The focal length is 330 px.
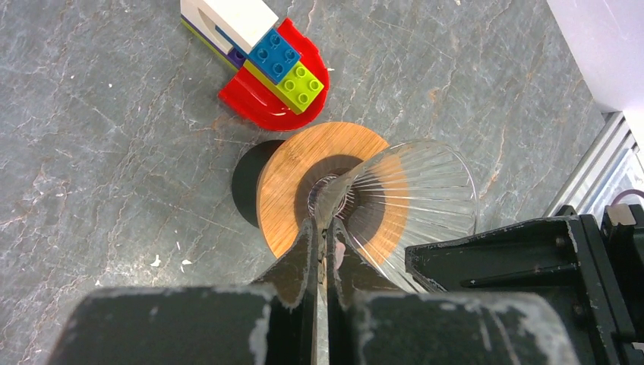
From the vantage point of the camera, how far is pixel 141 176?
0.931 ft

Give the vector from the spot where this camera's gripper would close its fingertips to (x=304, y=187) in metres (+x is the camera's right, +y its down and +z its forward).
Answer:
(-0.011, -0.016, 0.042)

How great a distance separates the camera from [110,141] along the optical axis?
27.3cm

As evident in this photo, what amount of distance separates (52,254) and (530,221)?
0.34 meters

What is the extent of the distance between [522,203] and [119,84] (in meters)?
0.52

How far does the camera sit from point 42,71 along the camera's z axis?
0.831ft

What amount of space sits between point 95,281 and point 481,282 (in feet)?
0.97

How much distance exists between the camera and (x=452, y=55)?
412 millimetres

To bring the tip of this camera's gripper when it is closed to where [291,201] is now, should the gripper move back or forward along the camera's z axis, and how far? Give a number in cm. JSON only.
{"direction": "forward", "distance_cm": 3.9}

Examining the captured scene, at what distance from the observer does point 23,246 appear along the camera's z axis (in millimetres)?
254

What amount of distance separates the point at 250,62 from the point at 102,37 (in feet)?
0.41

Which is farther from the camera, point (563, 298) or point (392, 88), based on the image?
point (392, 88)

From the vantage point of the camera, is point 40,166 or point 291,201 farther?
point 40,166

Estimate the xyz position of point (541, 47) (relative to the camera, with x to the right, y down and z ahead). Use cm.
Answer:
(31.5, -19.9, 47.8)

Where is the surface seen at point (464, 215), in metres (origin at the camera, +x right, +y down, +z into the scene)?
(0.083, 0.019, 0.198)

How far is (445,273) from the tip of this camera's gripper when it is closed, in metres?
0.07

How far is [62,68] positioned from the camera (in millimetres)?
258

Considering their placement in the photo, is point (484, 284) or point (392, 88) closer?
point (484, 284)

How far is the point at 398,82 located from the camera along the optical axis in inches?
15.05

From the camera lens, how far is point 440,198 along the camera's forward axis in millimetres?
201

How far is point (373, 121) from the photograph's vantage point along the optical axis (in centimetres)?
37.2

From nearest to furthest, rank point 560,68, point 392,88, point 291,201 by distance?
point 291,201, point 392,88, point 560,68

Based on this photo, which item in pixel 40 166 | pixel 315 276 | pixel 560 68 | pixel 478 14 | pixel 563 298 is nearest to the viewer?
pixel 315 276

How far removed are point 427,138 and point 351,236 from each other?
0.785 feet

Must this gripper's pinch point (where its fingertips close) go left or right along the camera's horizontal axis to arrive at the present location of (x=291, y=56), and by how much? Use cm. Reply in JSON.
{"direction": "left", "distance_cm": 2.8}

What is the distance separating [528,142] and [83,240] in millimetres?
548

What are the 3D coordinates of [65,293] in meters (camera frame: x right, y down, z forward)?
(-0.214, 0.090, 0.266)
